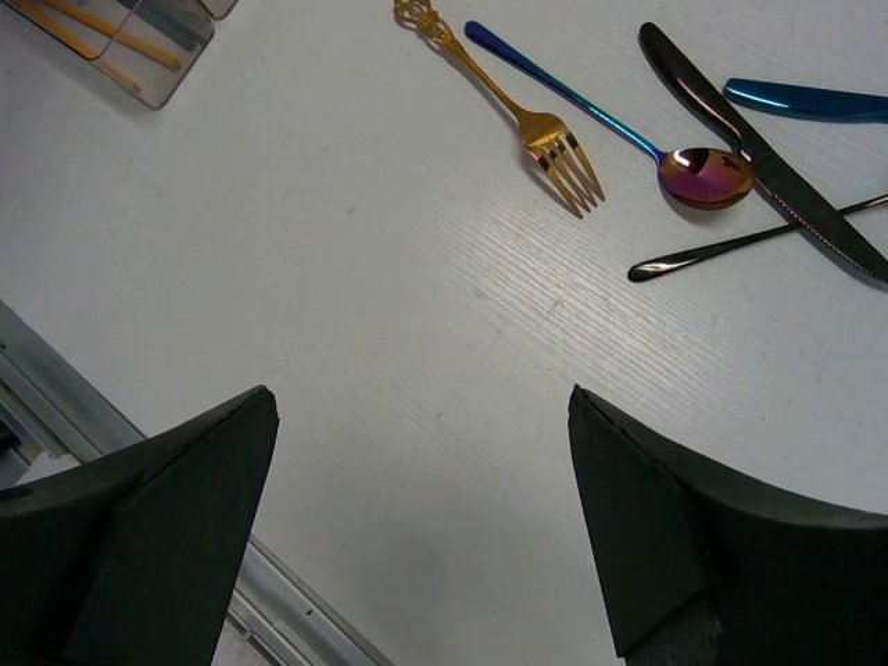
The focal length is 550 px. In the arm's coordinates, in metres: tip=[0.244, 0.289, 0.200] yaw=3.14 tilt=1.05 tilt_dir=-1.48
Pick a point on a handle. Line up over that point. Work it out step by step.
Handle: at (670, 63)
Going straight down, the gripper lands at: (481, 415)
Error right in the picture ≈ 0.119 m
Error up in the picture ≈ 0.215 m
Picture right, in the arm's axes = (cos(yaw), sin(yaw)) = (cos(3.14), sin(3.14)) = (-1.000, 0.002)
Picture up, in the arm's axes = (-sin(yaw), cos(yaw)) = (-0.002, -1.000)
Move = error right · picture right + error up · picture up = 0.119 · (-1.000, 0.002) + 0.215 · (-0.002, -1.000) = (-0.119, -0.215) m
New position = tip + move = (0.244, 0.289) + (-0.119, -0.215) = (0.125, 0.074) m
Distance to move = √((-0.119)² + (-0.215)²) = 0.246 m
Already lined up (within 0.02 m)? 0.246 ≥ 0.02, so no
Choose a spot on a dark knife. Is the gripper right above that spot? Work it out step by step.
Dark knife: at (794, 197)
Going straight down, the gripper lands at: (481, 415)
Error right in the picture ≈ 0.183 m
Error up in the picture ≈ 0.125 m
Picture right, in the arm's axes = (cos(yaw), sin(yaw)) = (cos(3.14), sin(3.14)) = (-1.000, 0.002)
Picture up, in the arm's axes = (-sin(yaw), cos(yaw)) = (-0.002, -1.000)
Move = error right · picture right + error up · picture up = 0.183 · (-1.000, 0.002) + 0.125 · (-0.002, -1.000) = (-0.183, -0.125) m
New position = tip + move = (0.244, 0.289) + (-0.183, -0.125) = (0.061, 0.164) m
Distance to move = √((-0.183)² + (-0.125)²) = 0.222 m
Lined up (within 0.02 m)? 0.222 ≥ 0.02, so no
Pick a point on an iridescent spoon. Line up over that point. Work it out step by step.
Iridescent spoon: at (711, 179)
Going straight down, the gripper lands at: (481, 415)
Error right in the picture ≈ 0.132 m
Error up in the picture ≈ 0.131 m
Picture right, in the arm's axes = (cos(yaw), sin(yaw)) = (cos(3.14), sin(3.14)) = (-1.000, 0.002)
Picture up, in the arm's axes = (-sin(yaw), cos(yaw)) = (-0.002, -1.000)
Move = error right · picture right + error up · picture up = 0.132 · (-1.000, 0.002) + 0.131 · (-0.002, -1.000) = (-0.132, -0.131) m
New position = tip + move = (0.244, 0.289) + (-0.132, -0.131) = (0.112, 0.158) m
Distance to move = √((-0.132)² + (-0.131)²) = 0.186 m
Already lined up (within 0.02 m)? 0.186 ≥ 0.02, so no
